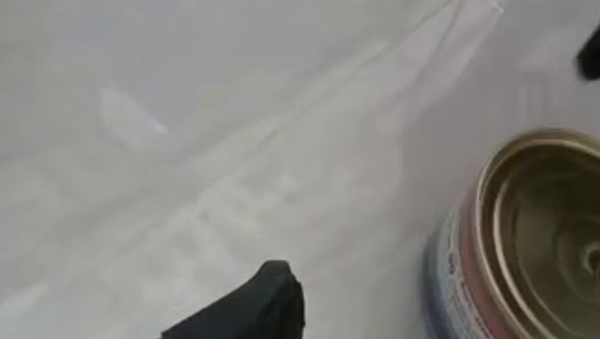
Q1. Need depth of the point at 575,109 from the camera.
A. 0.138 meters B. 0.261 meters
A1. B. 0.261 meters

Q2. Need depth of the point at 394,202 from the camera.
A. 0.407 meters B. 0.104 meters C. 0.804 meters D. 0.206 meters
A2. D. 0.206 meters

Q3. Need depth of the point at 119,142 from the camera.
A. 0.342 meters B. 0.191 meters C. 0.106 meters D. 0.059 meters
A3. B. 0.191 meters

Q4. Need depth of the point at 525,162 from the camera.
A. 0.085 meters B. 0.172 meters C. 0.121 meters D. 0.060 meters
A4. B. 0.172 meters

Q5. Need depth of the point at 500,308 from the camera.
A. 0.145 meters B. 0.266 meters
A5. A. 0.145 meters

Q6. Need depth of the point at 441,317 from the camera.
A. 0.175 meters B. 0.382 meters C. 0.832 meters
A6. A. 0.175 meters

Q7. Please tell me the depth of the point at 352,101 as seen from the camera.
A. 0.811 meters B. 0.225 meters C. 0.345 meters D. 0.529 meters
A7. B. 0.225 meters

